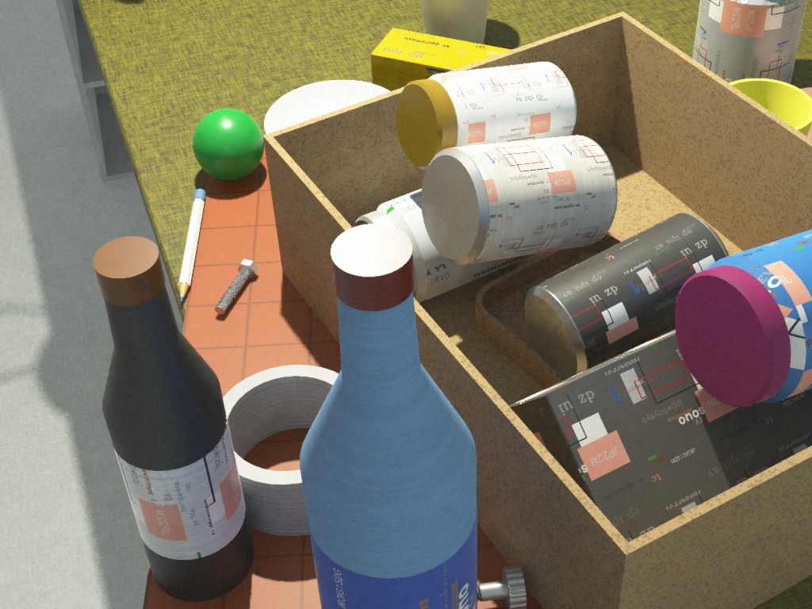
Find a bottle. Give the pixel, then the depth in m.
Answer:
[170,433], 0.602 m

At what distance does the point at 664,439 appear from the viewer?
2.175 feet

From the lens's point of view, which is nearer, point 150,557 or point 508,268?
point 150,557

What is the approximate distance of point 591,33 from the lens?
0.916 m

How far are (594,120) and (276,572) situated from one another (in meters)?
0.460

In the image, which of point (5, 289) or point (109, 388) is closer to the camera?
point (109, 388)

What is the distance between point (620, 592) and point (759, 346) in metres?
0.140

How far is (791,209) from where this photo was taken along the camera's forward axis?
0.830 meters

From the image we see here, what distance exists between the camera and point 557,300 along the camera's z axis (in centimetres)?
74.4

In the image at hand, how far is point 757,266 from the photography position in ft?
2.043

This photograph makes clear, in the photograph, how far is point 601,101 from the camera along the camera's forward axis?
3.166ft

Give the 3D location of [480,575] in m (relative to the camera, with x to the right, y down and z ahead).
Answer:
(0.042, 0.155, 0.700)

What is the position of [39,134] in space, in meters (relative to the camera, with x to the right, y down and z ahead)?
(-0.758, -0.352, 2.533)

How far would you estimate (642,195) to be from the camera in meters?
0.949

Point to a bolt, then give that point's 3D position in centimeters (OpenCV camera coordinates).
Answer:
(236, 285), at (-12.2, -1.4, 88.1)

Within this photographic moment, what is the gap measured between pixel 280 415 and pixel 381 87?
366 mm

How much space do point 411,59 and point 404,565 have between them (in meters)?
0.614

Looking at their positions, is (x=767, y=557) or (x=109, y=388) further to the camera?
(x=767, y=557)

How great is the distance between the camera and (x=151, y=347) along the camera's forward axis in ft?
1.905
